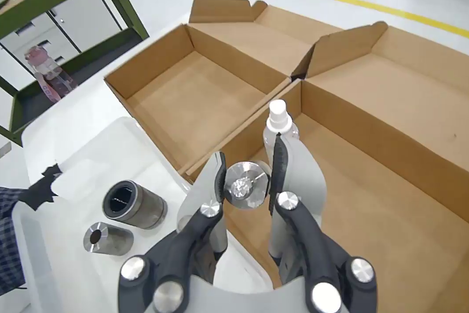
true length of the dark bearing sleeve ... 8.2 cm
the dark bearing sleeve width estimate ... 5.3 cm
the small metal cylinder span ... 6.1 cm
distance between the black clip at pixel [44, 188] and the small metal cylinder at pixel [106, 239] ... 11.4 cm
